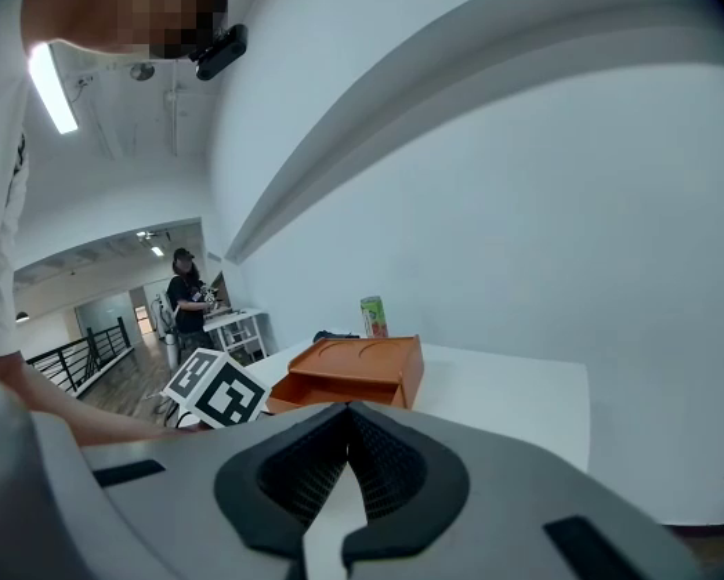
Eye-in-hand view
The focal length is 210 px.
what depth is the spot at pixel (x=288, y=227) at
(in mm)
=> 1192
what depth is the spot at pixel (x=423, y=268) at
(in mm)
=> 629
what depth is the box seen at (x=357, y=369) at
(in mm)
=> 355
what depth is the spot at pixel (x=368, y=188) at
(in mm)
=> 697
